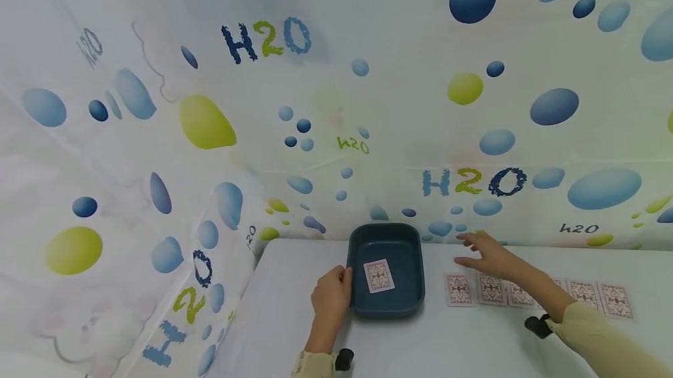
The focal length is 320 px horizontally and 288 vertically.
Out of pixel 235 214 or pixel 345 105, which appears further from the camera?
pixel 235 214

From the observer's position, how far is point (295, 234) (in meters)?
0.884

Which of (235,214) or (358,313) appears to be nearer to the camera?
(358,313)

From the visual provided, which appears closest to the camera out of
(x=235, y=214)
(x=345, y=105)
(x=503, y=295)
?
(x=345, y=105)

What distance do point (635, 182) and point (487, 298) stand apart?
1.239 ft

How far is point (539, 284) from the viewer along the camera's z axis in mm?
445

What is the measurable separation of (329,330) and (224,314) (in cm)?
24.9

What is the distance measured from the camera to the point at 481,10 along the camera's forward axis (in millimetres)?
392

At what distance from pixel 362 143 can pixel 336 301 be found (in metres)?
0.333

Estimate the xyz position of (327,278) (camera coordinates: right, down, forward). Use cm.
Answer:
(-1.5, 19.6, 63.0)

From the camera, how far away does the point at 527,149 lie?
53.6 cm

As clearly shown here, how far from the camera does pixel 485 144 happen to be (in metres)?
0.544

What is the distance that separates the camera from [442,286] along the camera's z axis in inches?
26.84

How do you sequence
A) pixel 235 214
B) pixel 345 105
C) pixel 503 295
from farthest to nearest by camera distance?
1. pixel 235 214
2. pixel 503 295
3. pixel 345 105

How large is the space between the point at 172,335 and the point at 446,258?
55.8 centimetres

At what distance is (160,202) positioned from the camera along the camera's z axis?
1.579 ft

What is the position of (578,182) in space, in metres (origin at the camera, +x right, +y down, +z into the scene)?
(0.467, -0.013, 0.575)

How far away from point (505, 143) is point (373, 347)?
0.487 meters

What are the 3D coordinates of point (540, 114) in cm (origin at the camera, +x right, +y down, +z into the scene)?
(32.9, -13.3, 48.4)

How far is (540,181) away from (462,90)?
276 mm

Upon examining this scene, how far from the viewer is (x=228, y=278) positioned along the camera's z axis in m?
0.678

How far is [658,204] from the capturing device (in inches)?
24.28
